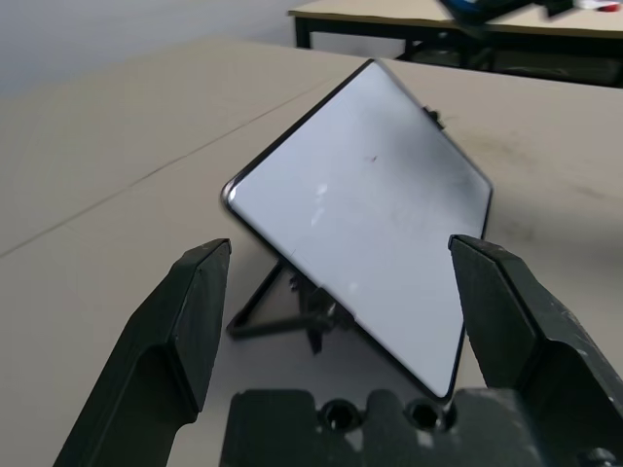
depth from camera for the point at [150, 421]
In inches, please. about 2.9 in
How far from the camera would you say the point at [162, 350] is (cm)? about 7.6 cm
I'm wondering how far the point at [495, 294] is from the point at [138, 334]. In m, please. about 0.082 m
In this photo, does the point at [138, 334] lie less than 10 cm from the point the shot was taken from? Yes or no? yes
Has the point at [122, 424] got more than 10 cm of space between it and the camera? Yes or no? no
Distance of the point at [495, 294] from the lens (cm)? about 9.4 cm
